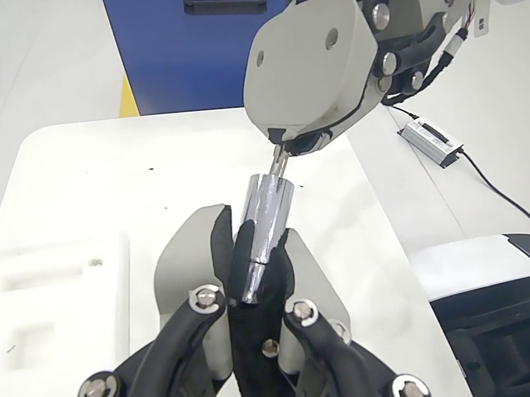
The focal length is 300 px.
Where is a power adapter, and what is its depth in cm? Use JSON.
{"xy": [419, 132], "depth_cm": 143.7}
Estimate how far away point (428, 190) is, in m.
1.341
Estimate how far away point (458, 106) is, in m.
1.682
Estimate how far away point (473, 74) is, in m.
1.862
